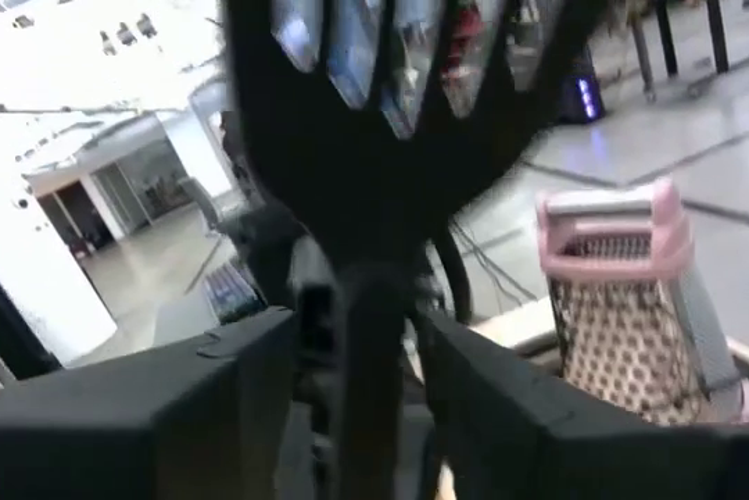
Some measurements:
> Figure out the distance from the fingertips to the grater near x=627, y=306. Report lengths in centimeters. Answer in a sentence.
From the end effector fingertips to the grater near x=627, y=306 it is 39.4 cm.
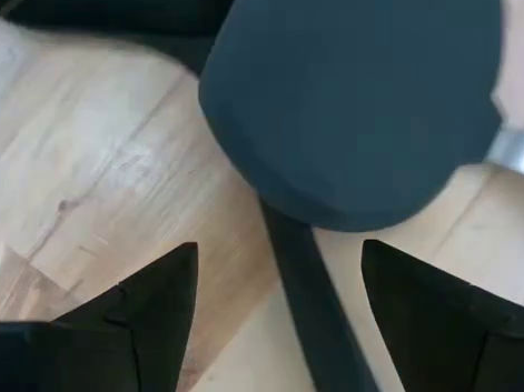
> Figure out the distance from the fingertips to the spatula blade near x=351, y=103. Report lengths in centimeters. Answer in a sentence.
From the end effector fingertips to the spatula blade near x=351, y=103 it is 5.3 cm.
